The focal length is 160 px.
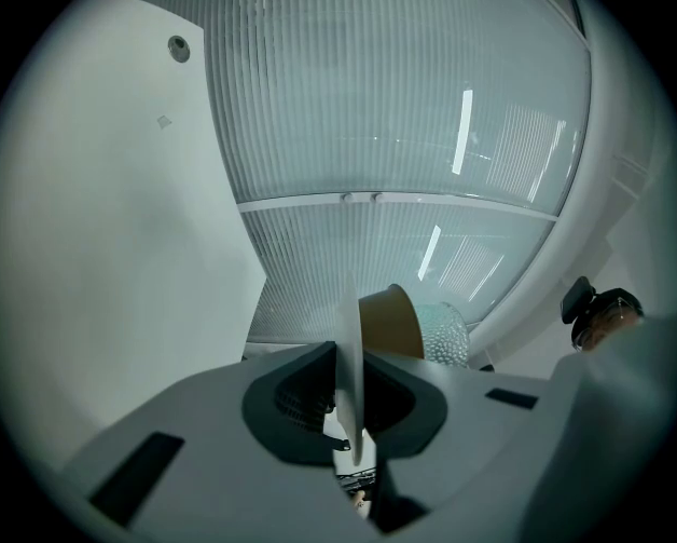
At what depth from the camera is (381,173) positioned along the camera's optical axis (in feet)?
1.469

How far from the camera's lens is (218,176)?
12.49 inches

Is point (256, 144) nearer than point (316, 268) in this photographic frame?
Yes

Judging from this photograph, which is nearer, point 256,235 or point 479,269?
point 256,235

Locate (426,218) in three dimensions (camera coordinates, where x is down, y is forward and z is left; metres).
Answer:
(-0.201, 0.556, -0.334)

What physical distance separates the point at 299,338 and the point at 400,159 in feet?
3.996

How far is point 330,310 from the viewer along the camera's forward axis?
916mm

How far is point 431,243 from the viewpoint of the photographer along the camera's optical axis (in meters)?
0.636

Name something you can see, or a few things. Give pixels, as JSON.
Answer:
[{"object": "bowl", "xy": [389, 323]}, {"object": "thin white plate", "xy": [353, 318]}]

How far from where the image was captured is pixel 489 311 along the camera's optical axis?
3.742 feet

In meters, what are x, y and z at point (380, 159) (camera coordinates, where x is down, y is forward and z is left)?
(-0.334, 0.418, -0.123)

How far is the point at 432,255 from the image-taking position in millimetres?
678

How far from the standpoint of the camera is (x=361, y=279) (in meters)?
0.754

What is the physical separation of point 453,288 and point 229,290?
108.6 cm

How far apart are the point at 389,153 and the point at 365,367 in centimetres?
53.4

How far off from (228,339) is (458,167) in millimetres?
870

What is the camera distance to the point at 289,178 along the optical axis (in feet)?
1.472

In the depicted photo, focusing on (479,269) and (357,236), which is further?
(479,269)
